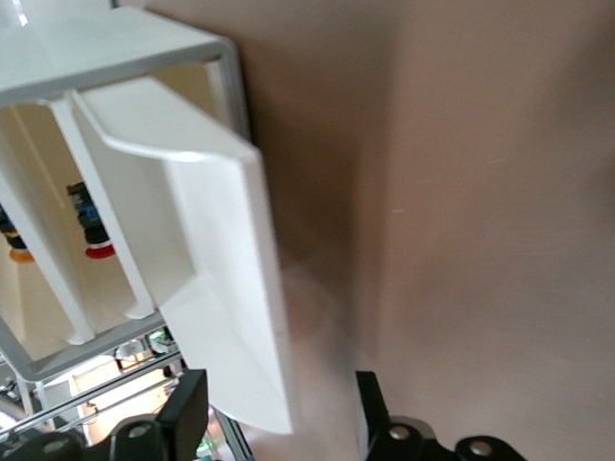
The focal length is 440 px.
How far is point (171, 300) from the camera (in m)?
0.47
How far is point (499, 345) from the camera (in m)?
0.24
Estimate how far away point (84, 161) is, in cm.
36.1
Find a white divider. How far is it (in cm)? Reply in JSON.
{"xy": [181, 179], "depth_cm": 40.7}
